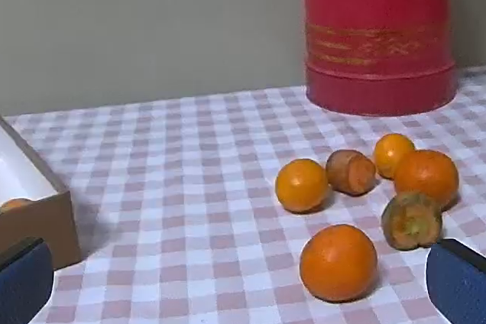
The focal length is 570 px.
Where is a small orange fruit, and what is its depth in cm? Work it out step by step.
Position in the image: (302, 186)
Endpoints: (275, 185), (328, 185)
Size in the image = 328 - 275 = 53 px
Actual size ≈ 3.3 cm
Distance from the camera = focal length * actual size / size in the image = 570 * 3.3 / 53 = 35.5 cm
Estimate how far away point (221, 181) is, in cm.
41.7
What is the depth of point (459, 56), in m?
0.67
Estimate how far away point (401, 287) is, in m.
0.28
